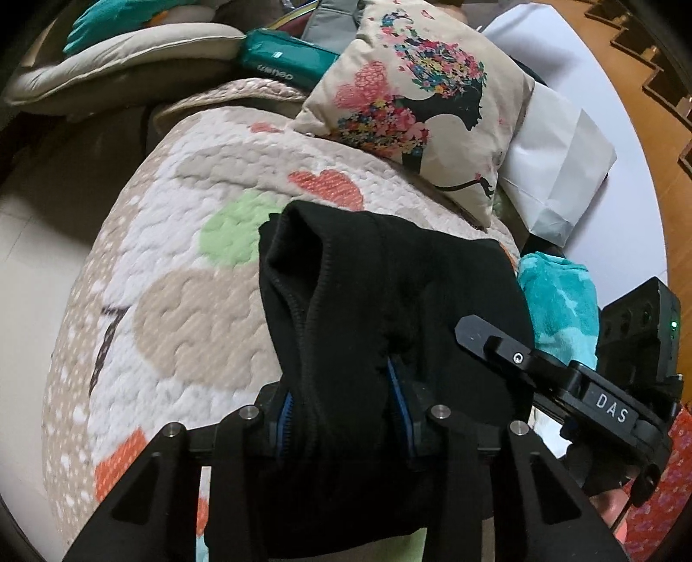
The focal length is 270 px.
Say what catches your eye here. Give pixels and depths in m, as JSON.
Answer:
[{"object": "printed pillow", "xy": [414, 108], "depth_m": 0.294}, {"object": "quilted bed cover", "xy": [172, 268], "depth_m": 0.155}, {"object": "teal towel", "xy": [558, 302], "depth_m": 0.313}, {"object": "black pants", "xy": [389, 294], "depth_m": 0.114}, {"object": "white paper bag", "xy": [558, 172], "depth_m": 0.381}]

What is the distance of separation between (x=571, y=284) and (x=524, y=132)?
337 millimetres

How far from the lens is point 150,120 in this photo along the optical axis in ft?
1.108

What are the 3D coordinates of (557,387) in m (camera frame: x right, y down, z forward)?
(0.093, 0.042, 0.083)

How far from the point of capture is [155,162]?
0.656 feet

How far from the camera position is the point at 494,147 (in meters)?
0.352

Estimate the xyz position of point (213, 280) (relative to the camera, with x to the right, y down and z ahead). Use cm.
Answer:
(-9.0, -0.7, 16.5)

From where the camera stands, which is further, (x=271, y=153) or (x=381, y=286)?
(x=271, y=153)

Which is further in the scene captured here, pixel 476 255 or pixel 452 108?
pixel 452 108

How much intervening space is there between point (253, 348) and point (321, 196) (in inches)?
6.68

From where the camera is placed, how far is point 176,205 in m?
0.180

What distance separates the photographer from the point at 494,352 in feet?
0.381

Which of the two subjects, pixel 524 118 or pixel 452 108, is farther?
pixel 524 118

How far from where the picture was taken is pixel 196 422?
11.8 cm

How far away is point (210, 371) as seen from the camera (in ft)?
0.448

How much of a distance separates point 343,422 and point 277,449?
0.028m

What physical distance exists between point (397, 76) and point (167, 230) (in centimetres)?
33.9

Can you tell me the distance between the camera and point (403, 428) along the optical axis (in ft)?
0.240
